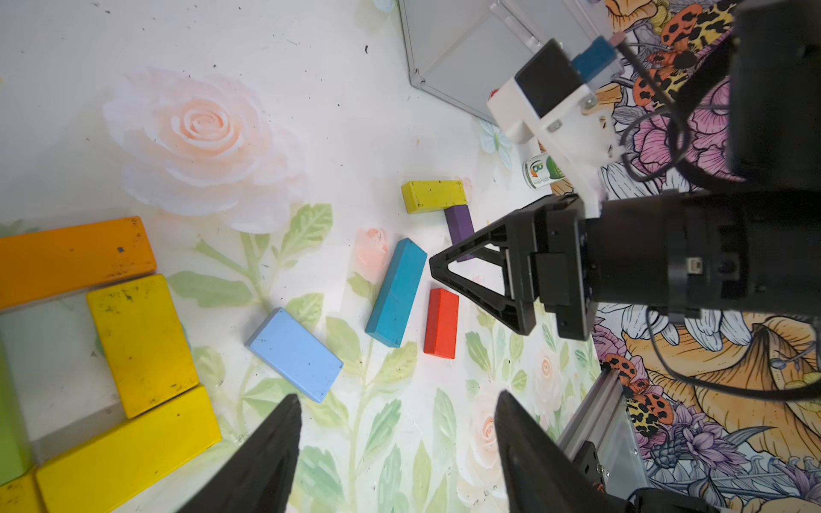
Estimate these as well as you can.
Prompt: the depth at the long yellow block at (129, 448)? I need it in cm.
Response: ~13.4 centimetres.

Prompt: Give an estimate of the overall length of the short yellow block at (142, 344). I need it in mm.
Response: ~59 millimetres.

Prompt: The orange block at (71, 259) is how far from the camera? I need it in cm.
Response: ~13.5 centimetres.

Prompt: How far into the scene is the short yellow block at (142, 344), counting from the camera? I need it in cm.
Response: ~14.4 centimetres.

